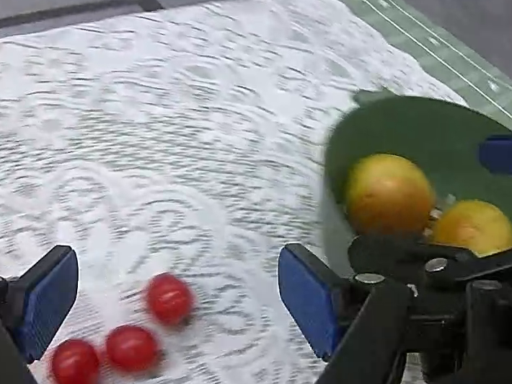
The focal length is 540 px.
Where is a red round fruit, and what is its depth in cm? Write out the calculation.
Pixel: (132, 347)
Edges: (105, 348), (159, 348)
Size in pixels = 159 − 105 = 54 px
Actual size ≈ 2.9 cm
Distance = focal length × actual size / size in pixels = 540 × 2.9 / 54 = 29.0 cm
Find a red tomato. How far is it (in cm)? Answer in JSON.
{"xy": [76, 360], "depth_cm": 25.8}
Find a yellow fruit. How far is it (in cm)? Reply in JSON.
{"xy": [389, 194], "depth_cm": 32.9}
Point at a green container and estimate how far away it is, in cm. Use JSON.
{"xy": [440, 136], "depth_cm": 37.2}
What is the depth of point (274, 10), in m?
0.626
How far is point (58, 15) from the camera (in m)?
1.419
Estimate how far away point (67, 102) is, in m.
0.464
